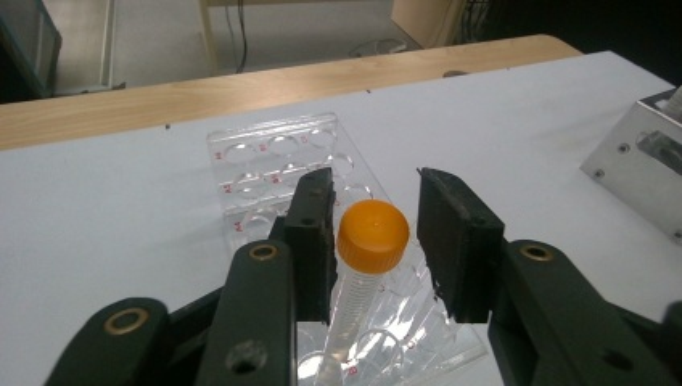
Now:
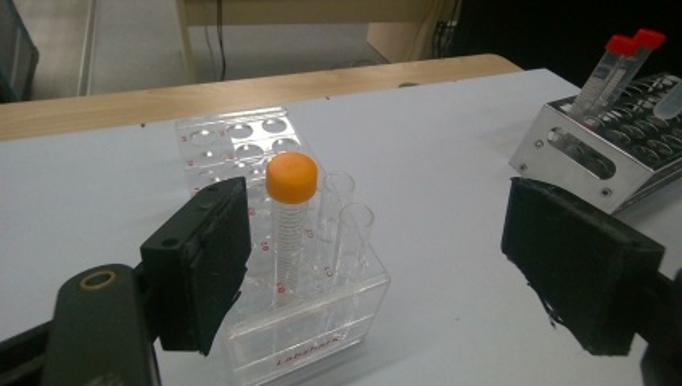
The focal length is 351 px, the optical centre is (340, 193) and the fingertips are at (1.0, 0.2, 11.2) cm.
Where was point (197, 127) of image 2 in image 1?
[232, 141]
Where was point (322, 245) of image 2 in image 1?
[397, 301]
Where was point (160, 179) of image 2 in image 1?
[188, 191]
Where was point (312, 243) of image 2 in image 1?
[384, 298]
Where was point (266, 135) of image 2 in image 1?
[313, 149]
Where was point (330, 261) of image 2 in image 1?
[409, 326]
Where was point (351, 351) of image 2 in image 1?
out of view
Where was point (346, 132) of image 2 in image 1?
[392, 132]
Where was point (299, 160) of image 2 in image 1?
[385, 215]
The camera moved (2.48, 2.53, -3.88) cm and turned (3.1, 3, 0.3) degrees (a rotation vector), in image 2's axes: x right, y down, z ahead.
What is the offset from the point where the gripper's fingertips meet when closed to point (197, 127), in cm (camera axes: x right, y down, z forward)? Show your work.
Match in image 1: (232, 141)
Lens distortion: small
Corrected for the turn = (232, 141) rotated by (-3.1, -3, -0.3) degrees = (212, 160)
Disparity in y = 160 − 127 = 33 px
Pixels from centre = 160 − 193 = -33 px
Depth = (focal length × move down − pixels from centre × move ahead) / disparity = (351 × 2.53 − (-33) × (-3.88)) / 33 = (888.03 − 128.04) / 33 = 759.99 / 33 = 23.0 cm
Right of the camera = (x − centre x) × depth / focal length = (197 − 340) × 23.0 / 351 = -9.4 cm
Down from the camera = (y − centre y) × depth / focal length = (127 − 193) × 23.0 / 351 = -4.3 cm
Offset = (right, down, depth) − fingertips = (-9.4, -4.3, 23.0) − (1.0, 0.2, 11.2) = (-10.4, -4.5, 11.8) cm
Between the fingers? no
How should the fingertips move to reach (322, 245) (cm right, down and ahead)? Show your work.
Match in image 1: (397, 301)
Lens distortion: small
Corrected for the turn = (397, 301) rotated by (-3.1, -3, -0.3) degrees = (380, 321)
Disparity in y = 321 − 245 = 76 px
Pixels from centre = 321 − 193 = 128 px
Depth = (focal length × move down − pixels from centre × move ahead) / disparity = (351 × 2.53 − 128 × (-3.88)) / 76 = (888.03 − (-496.64)) / 76 = 1384.67 / 76 = 18.2 cm
Right of the camera = (x − centre x) × depth / focal length = (322 − 340) × 18.2 / 351 = -0.9 cm
Down from the camera = (y − centre y) × depth / focal length = (245 − 193) × 18.2 / 351 = 2.7 cm
Offset = (right, down, depth) − fingertips = (-0.9, 2.7, 18.2) − (1.0, 0.2, 11.2) = (-1.9, 2.5, 7.0) cm
Between the fingers? no
